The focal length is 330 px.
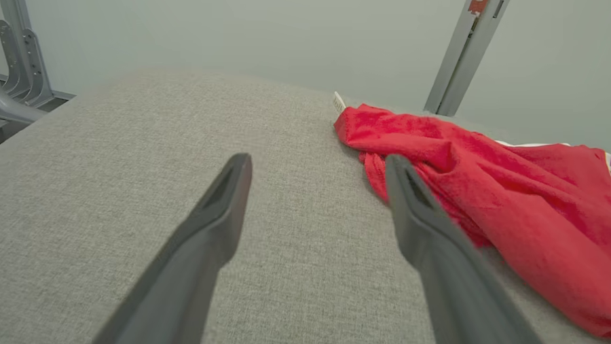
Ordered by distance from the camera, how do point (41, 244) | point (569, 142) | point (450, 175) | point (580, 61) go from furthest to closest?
point (569, 142), point (580, 61), point (450, 175), point (41, 244)

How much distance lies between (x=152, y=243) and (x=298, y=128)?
0.609 feet

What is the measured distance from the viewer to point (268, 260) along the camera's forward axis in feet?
0.744

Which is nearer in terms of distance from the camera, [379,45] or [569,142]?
[379,45]

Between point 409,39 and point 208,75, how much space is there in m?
0.440

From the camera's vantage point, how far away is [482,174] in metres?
0.247

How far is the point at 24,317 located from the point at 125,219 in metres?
0.077

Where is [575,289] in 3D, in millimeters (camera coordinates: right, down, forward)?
(171, 75, 209)

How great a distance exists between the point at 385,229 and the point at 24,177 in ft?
0.942

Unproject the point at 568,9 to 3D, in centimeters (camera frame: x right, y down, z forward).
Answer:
(51.0, -31.3, 60.1)

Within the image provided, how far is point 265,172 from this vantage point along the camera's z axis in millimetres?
291

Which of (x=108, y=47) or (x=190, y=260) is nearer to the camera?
(x=190, y=260)

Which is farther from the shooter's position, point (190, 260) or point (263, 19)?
point (263, 19)

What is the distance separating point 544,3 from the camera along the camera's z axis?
601 mm

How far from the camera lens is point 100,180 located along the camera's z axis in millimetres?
262

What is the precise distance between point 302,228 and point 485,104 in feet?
2.199

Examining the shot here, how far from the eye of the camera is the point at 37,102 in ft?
2.776

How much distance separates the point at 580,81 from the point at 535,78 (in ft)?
0.310

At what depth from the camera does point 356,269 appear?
230 millimetres

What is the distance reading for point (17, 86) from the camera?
852mm

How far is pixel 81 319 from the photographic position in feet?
0.607

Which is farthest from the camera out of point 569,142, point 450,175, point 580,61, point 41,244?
point 569,142

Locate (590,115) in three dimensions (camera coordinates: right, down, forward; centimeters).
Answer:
(64.4, -12.7, 71.8)
